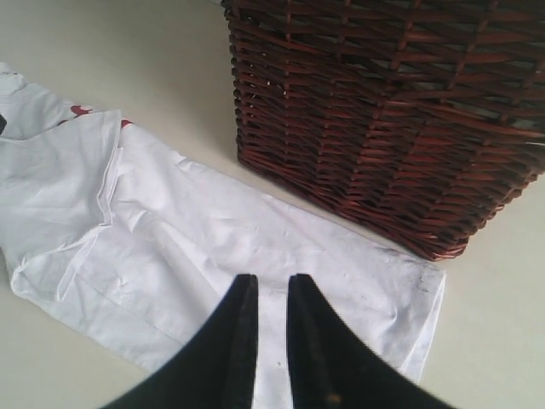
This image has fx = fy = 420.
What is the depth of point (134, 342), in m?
0.400
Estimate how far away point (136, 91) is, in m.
0.595
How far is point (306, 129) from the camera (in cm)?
39.6
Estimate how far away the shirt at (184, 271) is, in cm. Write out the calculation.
True span ≈ 22.1 cm
Opposite edges: (138, 365), (230, 178)
Span in pixels = √((230 - 138)² + (365 - 178)²) = 208 px
Distance = focal length · true span / span in pixels = 420 · 22.1 / 208 = 44.6 cm
